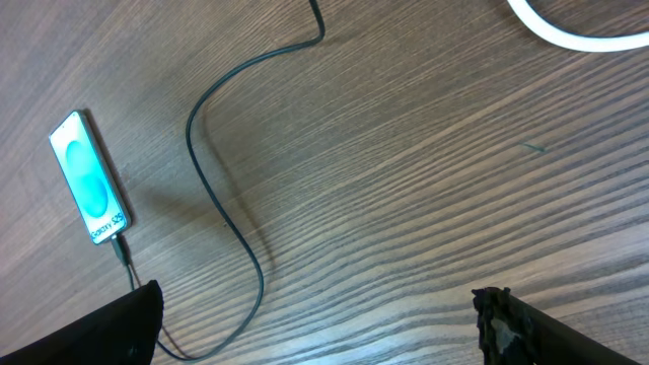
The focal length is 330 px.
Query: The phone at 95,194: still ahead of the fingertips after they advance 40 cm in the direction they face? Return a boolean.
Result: False
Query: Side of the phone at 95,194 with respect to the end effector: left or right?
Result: Left
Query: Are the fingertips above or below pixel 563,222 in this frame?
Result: Below
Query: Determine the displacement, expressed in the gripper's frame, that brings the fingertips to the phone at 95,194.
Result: 25.7 cm left, 9.5 cm down, 25.6 cm forward
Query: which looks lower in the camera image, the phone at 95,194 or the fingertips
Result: The fingertips
